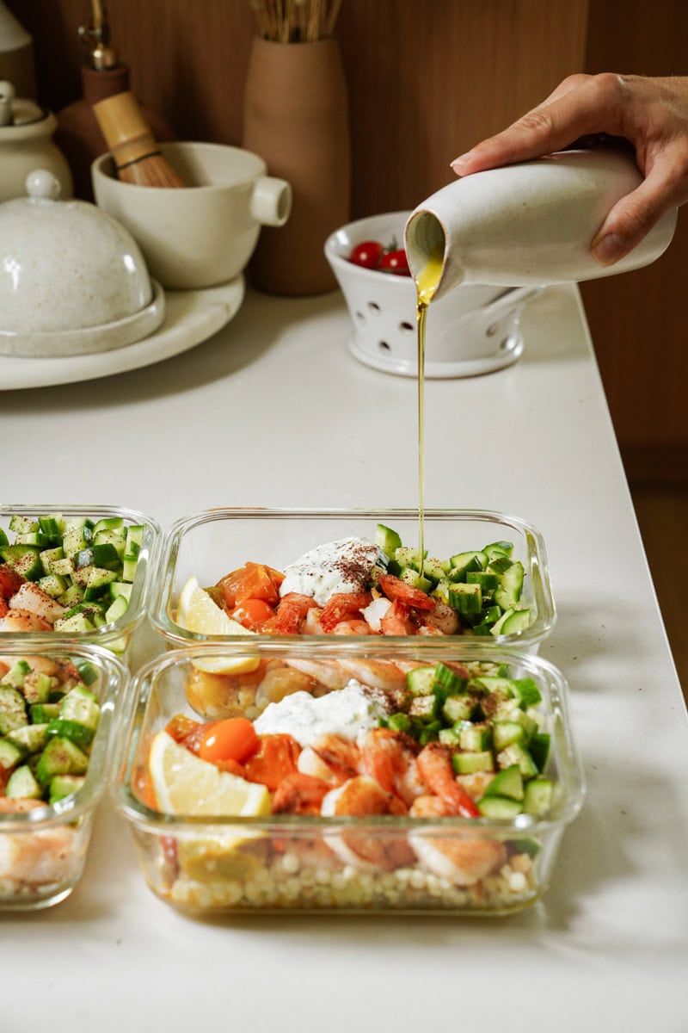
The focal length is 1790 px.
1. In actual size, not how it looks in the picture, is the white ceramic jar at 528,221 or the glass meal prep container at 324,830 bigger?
The glass meal prep container
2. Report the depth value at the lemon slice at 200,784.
81.2 cm
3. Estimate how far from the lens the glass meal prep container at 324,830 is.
77.6 cm
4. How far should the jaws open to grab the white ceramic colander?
11.2 cm
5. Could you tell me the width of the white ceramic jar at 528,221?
6.2 cm
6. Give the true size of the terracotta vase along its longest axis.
18.8 cm
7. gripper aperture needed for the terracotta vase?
7.8 cm
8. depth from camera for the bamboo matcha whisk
129.3 cm
